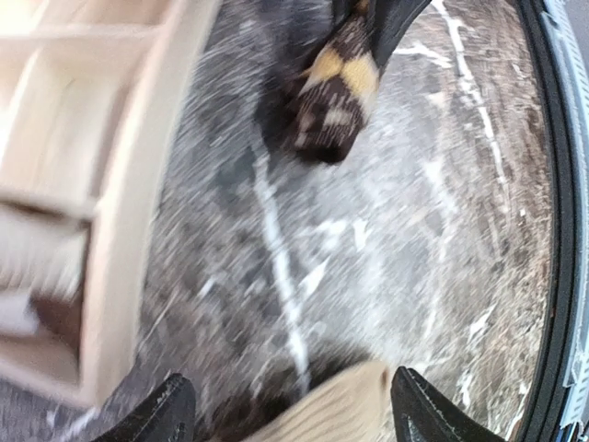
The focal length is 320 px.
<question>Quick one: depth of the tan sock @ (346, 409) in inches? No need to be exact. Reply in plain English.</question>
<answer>Depth: 5 inches.</answer>
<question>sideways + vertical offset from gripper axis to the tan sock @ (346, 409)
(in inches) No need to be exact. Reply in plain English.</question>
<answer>Move the gripper 1 inch right and 2 inches down.</answer>
